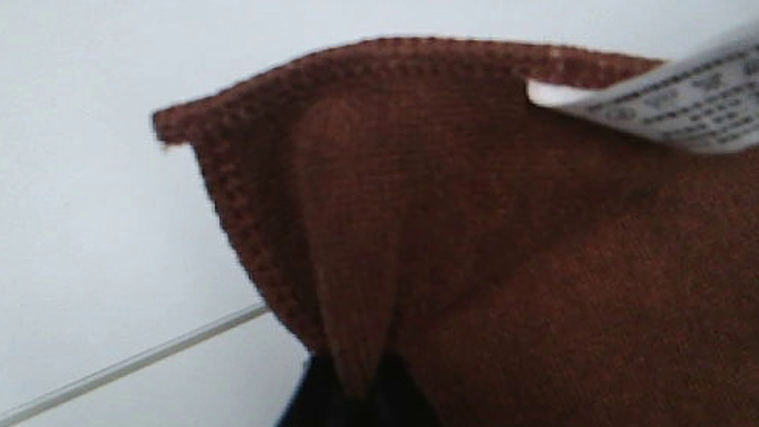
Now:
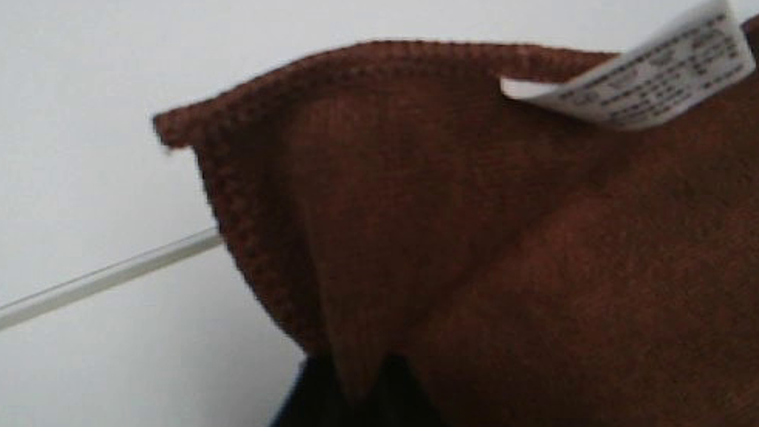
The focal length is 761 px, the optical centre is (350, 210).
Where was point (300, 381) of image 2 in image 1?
on the gripper
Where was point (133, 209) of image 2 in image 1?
[167, 293]
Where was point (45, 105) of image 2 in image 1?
[94, 210]
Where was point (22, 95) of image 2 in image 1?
[75, 201]
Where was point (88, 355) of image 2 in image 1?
[142, 405]
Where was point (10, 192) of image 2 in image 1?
[73, 281]
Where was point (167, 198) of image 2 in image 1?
[192, 284]
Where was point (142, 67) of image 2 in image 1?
[167, 177]
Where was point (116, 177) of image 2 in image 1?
[153, 267]
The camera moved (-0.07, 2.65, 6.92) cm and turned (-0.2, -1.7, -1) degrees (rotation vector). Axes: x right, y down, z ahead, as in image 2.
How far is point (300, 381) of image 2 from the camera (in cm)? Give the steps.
In image 1: it moves with the camera, so can't triangulate
Estimated depth ≈ 10.5 cm
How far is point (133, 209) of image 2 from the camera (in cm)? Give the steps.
In image 1: (167, 293)
Lens distortion: small
Without the rotation = (167, 293) rotated by (0.2, 1.7, 1) degrees = (189, 287)
Disparity in y = 287 - 209 = 78 px
Pixels from centre = 287 - 210 = 77 px
Depth = (focal length × move down - pixels from centre × move ahead) / disparity = (761 × 2.65 - 77 × 6.92) / 78 = (2016.65 - 532.84) / 78 = 1483.81 / 78 = 19.0 cm
